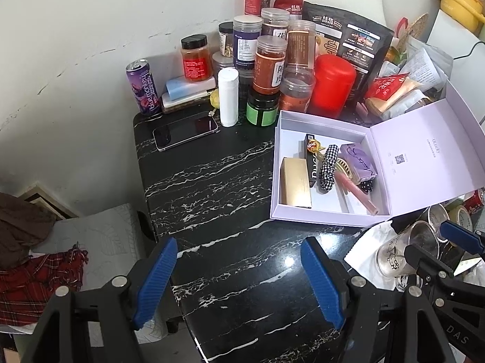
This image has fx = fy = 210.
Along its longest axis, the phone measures 0.145 meters.
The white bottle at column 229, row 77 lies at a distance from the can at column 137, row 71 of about 0.205 meters.
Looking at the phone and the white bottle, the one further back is the phone.
